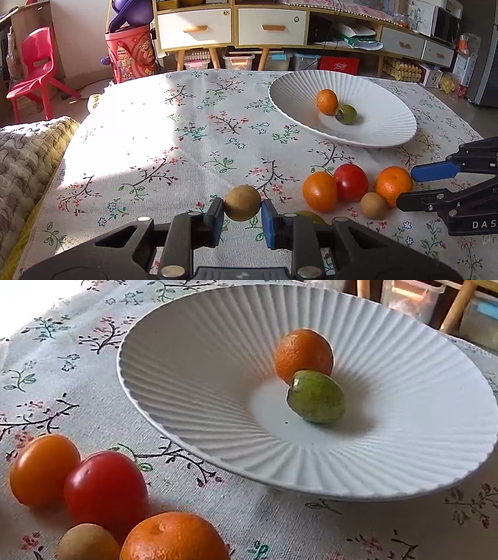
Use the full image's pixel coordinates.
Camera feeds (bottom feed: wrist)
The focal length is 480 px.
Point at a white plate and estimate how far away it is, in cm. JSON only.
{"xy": [430, 437], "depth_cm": 22.6}
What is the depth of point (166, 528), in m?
0.147
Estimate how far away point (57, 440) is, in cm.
22.2
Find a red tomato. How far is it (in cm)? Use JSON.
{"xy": [107, 495], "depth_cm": 20.1}
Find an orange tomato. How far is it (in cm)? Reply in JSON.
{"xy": [44, 470], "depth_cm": 21.3}
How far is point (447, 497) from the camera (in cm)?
23.4
